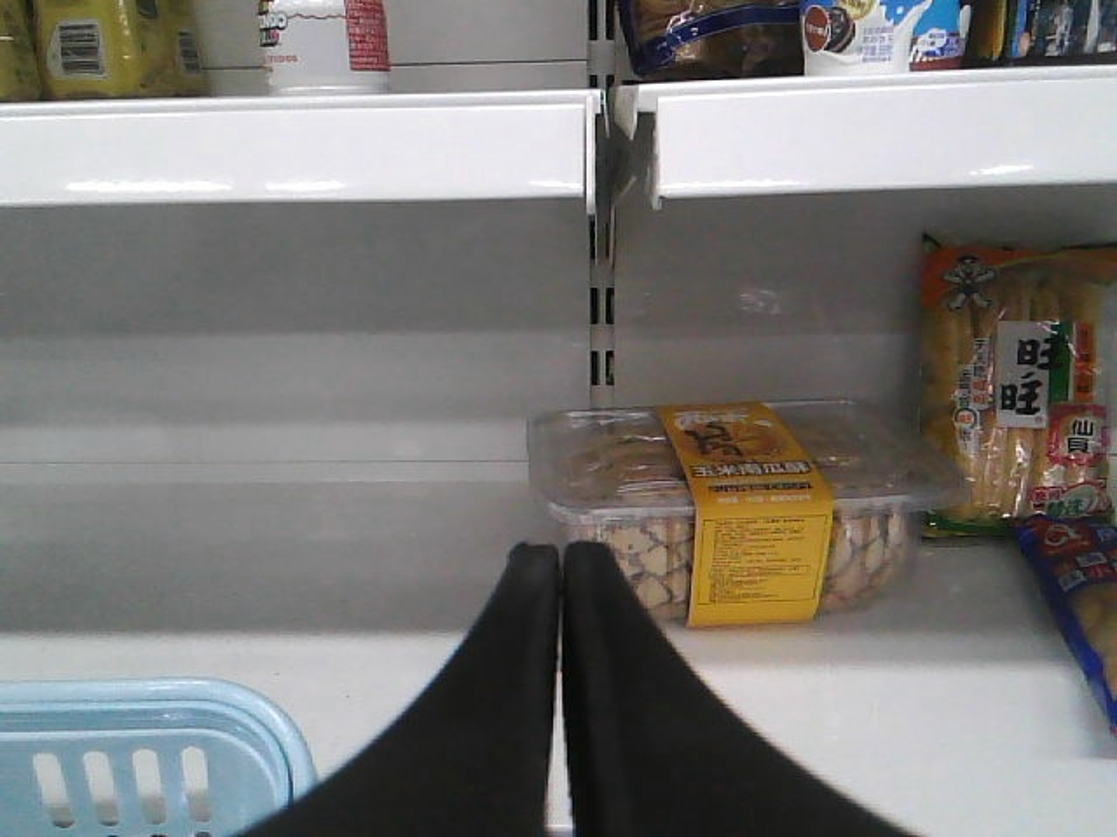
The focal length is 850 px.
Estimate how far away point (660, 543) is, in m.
0.47
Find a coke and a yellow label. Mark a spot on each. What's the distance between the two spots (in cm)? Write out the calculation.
Coke: pixel (325, 46), depth ≈ 34.4 cm
Yellow label: pixel (749, 506), depth ≈ 45.1 cm
Difference across the image ≈ 27.7 cm
Depth difference = 45.1 - 34.4 = 10.7 cm
Straight-line distance = √(difference across the image² + depth difference²) = √(27.7² + 10.7²) = 29.7 cm
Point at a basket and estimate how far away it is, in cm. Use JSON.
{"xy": [156, 724], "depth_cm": 30.8}
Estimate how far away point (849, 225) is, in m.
0.61
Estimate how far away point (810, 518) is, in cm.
45.3
